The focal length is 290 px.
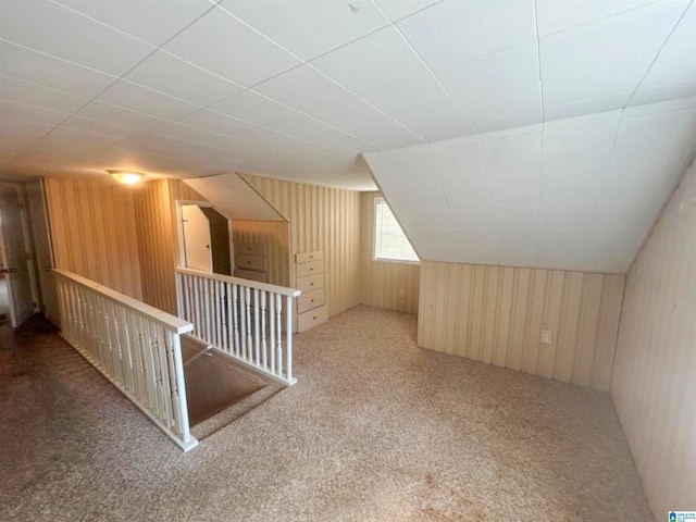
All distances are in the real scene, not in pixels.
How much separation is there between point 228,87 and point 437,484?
7.50 ft

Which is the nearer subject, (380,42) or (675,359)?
(380,42)

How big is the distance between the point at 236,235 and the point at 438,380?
11.2 feet

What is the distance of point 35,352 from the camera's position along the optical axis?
3164 millimetres

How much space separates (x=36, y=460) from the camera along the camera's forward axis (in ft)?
5.80

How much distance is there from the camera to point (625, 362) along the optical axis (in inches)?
89.6

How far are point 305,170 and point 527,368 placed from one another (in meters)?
3.03

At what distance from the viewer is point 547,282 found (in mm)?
2826

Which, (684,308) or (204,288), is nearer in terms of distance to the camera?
(684,308)

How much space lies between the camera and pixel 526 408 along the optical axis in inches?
93.7

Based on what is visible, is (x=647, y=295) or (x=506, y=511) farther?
(x=647, y=295)

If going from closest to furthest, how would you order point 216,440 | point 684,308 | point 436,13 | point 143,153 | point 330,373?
1. point 436,13
2. point 684,308
3. point 216,440
4. point 143,153
5. point 330,373

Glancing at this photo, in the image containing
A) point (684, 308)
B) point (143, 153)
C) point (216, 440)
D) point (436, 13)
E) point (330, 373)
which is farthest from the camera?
point (330, 373)

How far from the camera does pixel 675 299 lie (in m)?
1.60

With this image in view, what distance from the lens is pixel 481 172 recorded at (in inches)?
79.0

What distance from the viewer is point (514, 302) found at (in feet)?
9.84

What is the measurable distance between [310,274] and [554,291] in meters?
2.84

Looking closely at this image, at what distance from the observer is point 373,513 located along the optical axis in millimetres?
1492

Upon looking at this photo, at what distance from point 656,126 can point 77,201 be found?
5642 millimetres

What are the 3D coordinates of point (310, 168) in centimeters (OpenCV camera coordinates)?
(-36, -89, 280)

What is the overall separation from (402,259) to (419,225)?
6.72ft

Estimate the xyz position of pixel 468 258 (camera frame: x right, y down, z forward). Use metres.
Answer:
(1.27, -0.03, 3.09)

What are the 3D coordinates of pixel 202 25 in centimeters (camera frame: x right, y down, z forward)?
(-41, -67, 83)
